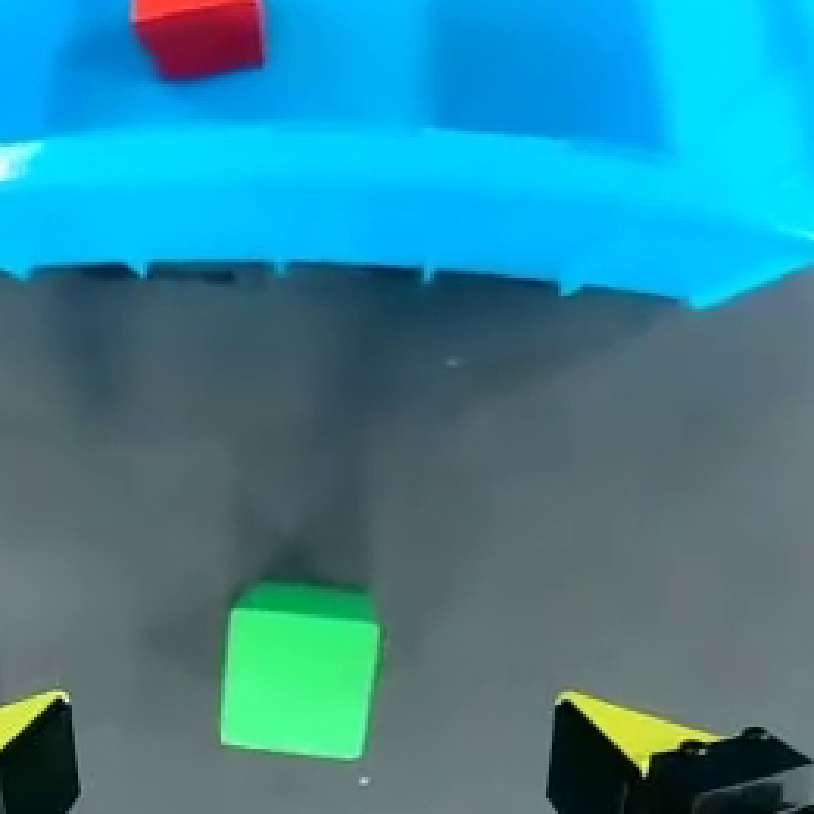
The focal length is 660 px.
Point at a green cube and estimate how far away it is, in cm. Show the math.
Position in the image: (297, 640)
Edges: (227, 661), (375, 679)
Size in the image = sqrt((375 - 227)^2 + (679 - 661)^2) = 149 px
True size: about 2.9 cm
Depth = focal length * true size / size in the image = 660 * 2.9 / 149 = 12.8 cm
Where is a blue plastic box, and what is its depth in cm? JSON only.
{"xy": [562, 48], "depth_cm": 14.6}
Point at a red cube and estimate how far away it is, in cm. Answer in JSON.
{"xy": [194, 1], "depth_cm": 12.0}
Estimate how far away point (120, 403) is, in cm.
15.5
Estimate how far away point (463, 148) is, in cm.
8.1
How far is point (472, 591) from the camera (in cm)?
15.3
